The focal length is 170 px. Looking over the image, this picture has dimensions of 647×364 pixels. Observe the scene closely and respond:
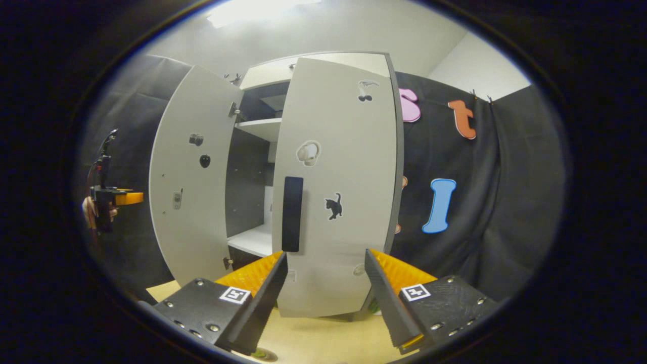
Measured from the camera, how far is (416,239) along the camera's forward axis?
67.6cm

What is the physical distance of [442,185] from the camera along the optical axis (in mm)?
633

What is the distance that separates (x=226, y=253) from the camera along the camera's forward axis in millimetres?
436

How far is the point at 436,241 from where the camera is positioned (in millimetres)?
653

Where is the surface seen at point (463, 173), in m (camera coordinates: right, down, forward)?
(0.710, -0.074, 0.599)

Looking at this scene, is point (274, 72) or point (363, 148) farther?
point (274, 72)

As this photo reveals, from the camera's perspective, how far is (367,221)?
0.341 m

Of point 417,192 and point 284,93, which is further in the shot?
point 417,192

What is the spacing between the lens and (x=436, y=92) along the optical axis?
591 millimetres

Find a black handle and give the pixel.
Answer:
[291,214]

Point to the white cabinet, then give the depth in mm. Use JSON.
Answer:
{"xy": [263, 76], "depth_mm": 404}

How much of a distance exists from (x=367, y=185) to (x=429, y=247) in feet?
2.219

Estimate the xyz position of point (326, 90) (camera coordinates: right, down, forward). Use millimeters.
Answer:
(4, -230, 291)

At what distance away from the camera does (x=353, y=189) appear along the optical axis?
32.8cm

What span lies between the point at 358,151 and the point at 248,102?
0.451 m

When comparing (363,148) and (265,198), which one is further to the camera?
(265,198)

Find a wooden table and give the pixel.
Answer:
(323, 338)

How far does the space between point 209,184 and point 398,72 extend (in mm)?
1066

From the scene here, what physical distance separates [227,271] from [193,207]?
0.306 m

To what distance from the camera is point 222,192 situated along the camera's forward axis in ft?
1.383
